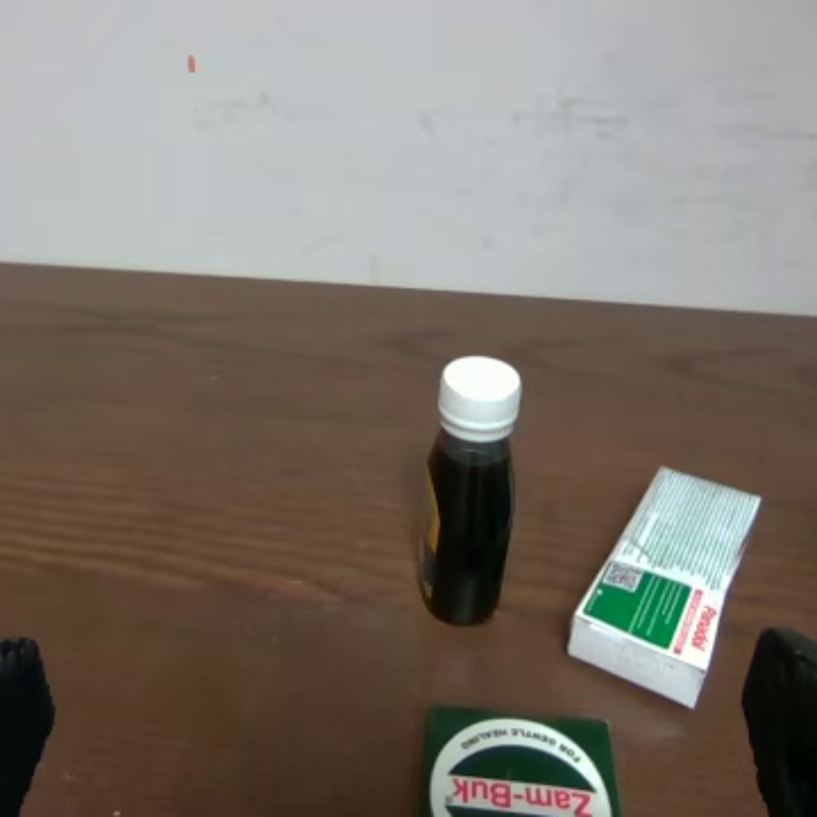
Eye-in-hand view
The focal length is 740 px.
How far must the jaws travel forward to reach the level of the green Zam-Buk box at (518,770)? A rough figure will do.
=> That'd be 3 in.
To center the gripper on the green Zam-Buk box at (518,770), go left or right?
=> Right, as far as I can tell.
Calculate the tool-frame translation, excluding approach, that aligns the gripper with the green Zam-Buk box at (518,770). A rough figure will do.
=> You'd move 2 in to the right and 5 in down.
